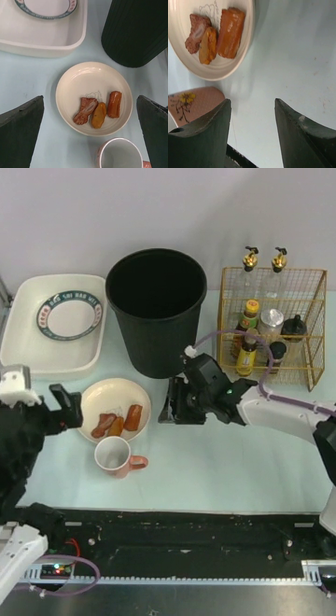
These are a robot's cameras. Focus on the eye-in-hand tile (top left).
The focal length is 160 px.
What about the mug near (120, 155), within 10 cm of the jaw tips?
No
